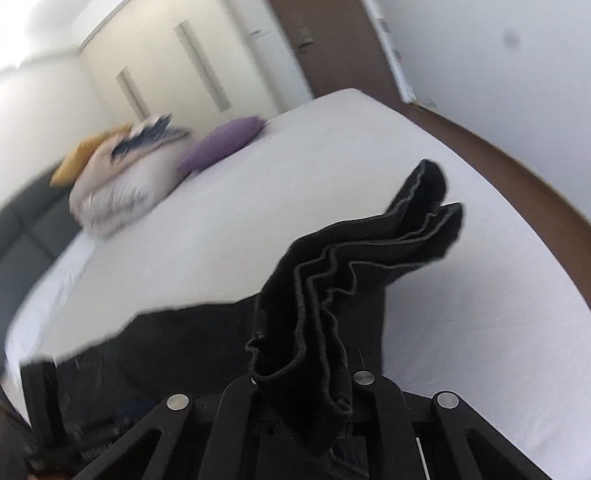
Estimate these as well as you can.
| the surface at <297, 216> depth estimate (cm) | 40.2 |
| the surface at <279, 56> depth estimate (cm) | 251.4 |
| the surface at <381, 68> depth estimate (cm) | 254.3 |
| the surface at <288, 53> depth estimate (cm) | 250.4 |
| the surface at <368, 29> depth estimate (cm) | 230.4 |
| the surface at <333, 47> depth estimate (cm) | 247.0 |
